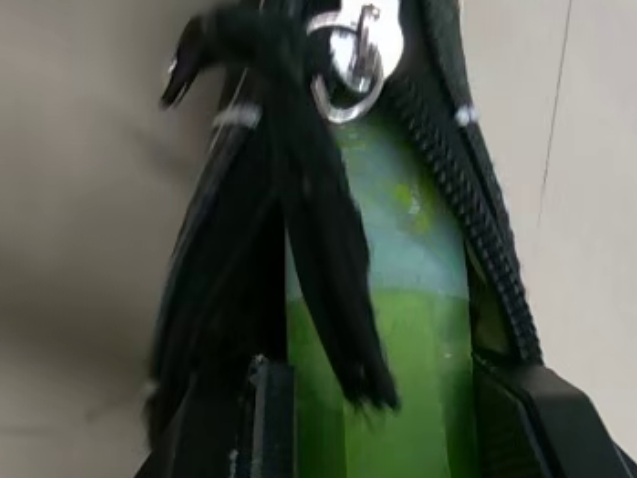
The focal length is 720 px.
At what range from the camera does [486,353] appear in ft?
0.314

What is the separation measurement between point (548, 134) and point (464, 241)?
0.838 ft

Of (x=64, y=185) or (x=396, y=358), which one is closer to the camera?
(x=396, y=358)

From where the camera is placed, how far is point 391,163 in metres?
0.097

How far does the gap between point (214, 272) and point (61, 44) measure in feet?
0.362

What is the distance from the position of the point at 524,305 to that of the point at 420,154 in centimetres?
2.5

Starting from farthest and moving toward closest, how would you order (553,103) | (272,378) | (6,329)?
(553,103) → (6,329) → (272,378)

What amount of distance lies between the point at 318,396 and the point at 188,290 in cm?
2.2

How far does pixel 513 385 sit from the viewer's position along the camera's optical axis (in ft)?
0.270

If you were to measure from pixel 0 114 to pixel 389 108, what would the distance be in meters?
0.107

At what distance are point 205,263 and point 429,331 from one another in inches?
1.17

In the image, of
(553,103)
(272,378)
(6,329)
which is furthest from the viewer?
(553,103)

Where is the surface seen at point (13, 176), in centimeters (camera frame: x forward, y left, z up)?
(16.5, 7.0, 1.4)

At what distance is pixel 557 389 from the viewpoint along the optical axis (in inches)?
3.22

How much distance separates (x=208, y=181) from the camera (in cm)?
9.2

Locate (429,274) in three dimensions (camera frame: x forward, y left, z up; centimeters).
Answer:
(9.4, -1.4, -0.5)

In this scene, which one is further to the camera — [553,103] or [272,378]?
[553,103]

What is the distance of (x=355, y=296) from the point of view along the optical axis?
0.278ft

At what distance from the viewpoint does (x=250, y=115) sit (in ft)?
0.291

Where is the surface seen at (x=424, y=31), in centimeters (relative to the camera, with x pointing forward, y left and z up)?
(9.9, -1.4, 2.8)

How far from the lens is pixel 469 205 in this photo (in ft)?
0.316

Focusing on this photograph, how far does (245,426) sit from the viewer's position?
0.242ft

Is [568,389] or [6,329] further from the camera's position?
[6,329]
